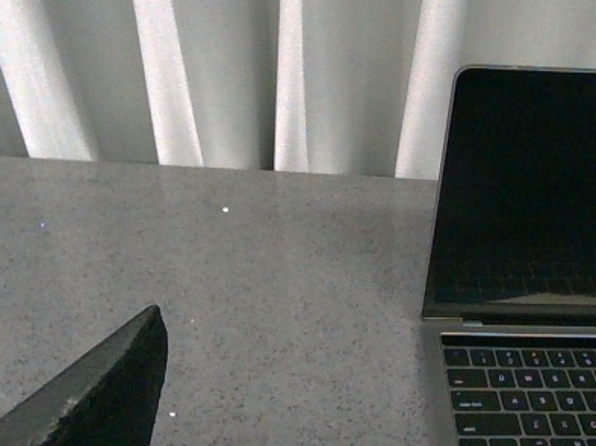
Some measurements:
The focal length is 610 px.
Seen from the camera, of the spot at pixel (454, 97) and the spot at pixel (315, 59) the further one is the spot at pixel (315, 59).
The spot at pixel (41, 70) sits 61.8 cm from the camera.
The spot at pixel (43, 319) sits 47.6 cm from the camera.
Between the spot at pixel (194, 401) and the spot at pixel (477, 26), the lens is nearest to the spot at pixel (194, 401).
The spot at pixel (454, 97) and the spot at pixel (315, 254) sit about 23.2 cm from each other.
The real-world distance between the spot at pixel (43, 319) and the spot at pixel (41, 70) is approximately 27.3 cm.
